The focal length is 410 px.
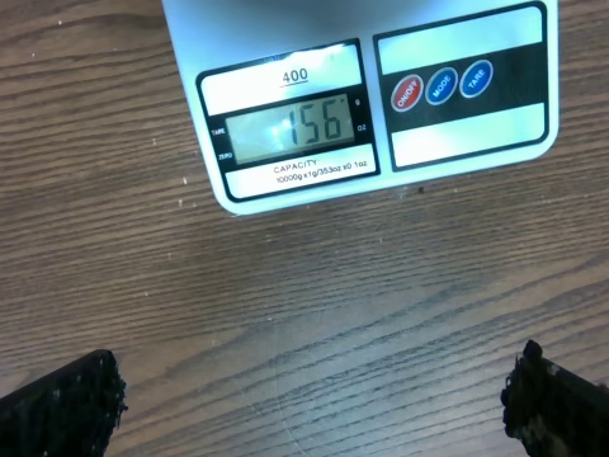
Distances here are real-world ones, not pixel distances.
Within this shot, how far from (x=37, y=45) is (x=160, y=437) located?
0.207 meters

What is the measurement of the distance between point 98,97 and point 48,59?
2.7cm

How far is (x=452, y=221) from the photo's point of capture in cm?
19.6

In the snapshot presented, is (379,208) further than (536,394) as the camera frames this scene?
Yes

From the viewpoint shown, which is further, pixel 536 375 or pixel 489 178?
pixel 489 178

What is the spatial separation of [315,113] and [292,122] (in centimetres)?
1.0

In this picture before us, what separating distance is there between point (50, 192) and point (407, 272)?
17.9cm

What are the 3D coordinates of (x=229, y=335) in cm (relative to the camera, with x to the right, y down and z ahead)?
(-3.9, 5.6, 21.6)

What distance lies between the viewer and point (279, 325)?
0.699 feet

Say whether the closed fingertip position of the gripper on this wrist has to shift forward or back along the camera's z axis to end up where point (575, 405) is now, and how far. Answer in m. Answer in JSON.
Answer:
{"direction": "back", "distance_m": 0.022}

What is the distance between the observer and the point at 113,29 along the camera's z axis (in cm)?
18.8

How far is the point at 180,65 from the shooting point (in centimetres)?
16.9

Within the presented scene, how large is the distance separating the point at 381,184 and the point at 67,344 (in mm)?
183

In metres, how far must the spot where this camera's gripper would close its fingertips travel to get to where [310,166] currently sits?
0.104

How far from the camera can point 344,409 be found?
0.725 feet

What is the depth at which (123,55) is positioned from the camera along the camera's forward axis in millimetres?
190

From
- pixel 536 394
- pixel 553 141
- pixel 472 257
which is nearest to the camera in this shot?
pixel 536 394

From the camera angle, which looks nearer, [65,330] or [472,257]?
[472,257]

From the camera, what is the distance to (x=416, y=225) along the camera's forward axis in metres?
0.198

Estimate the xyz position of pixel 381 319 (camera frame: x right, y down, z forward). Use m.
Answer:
(0.039, 0.046, 0.209)

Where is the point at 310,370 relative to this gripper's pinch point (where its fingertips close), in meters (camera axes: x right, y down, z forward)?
(-0.001, 0.041, 0.122)

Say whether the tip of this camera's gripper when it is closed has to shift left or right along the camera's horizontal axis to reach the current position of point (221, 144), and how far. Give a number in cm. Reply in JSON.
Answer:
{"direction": "left", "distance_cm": 3.9}

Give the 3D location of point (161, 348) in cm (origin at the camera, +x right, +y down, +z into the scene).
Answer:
(-7.5, 6.3, 22.0)

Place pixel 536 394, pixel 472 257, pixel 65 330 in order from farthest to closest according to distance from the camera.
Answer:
pixel 65 330 > pixel 472 257 > pixel 536 394

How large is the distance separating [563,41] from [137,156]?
202 mm

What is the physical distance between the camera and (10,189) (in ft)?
0.676

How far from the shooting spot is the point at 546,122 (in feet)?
0.554
